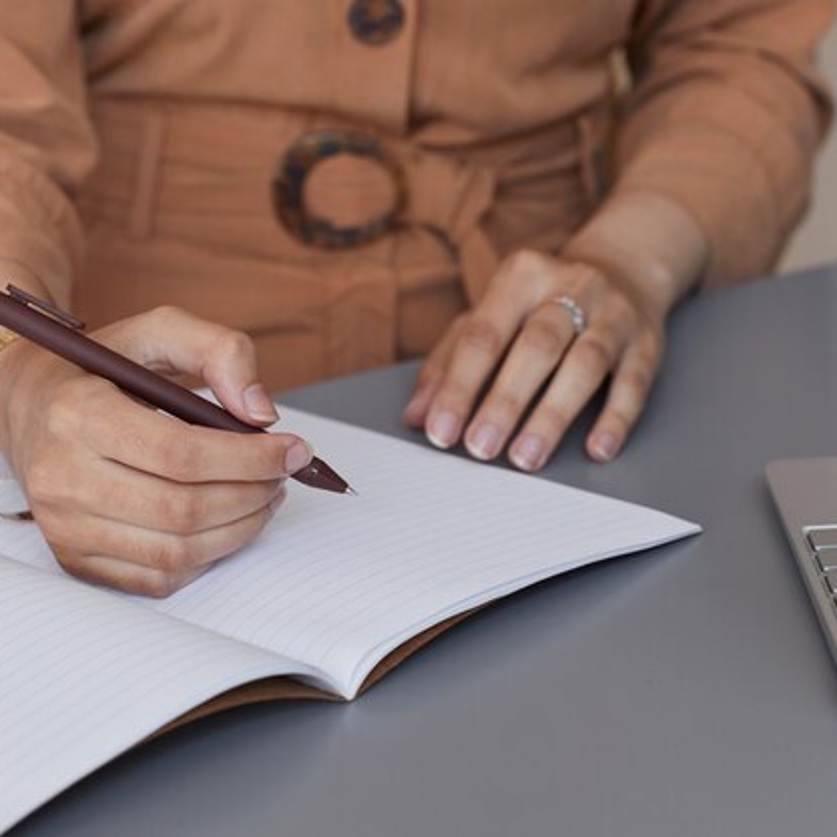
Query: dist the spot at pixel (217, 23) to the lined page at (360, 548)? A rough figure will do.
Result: Roughly 354 millimetres in a straight line.
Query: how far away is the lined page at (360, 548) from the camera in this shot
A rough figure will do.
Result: It's roughly 917 millimetres from the lens.
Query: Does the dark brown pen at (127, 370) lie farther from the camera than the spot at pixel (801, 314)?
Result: No
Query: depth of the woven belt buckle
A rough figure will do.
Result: It's 1234 millimetres away.
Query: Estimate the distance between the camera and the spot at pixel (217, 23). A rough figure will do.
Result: Close to 1207 millimetres.
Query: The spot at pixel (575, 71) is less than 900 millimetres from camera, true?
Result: No
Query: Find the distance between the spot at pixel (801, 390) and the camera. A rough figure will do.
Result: Estimated at 1077 millimetres.
